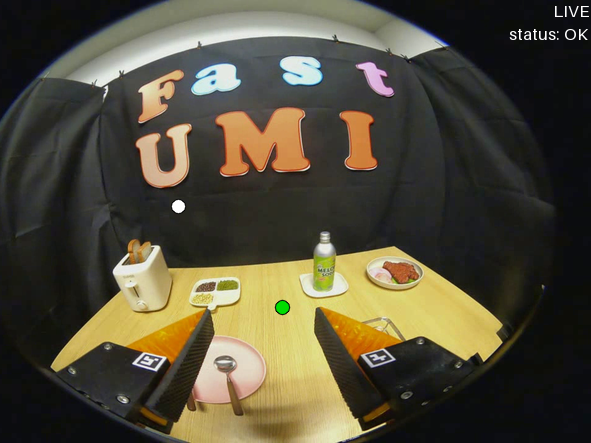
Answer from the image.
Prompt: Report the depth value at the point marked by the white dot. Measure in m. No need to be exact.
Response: I'd estimate 0.76 m.

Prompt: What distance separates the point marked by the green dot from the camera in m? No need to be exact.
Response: The point marked by the green dot sits about 0.49 m away.

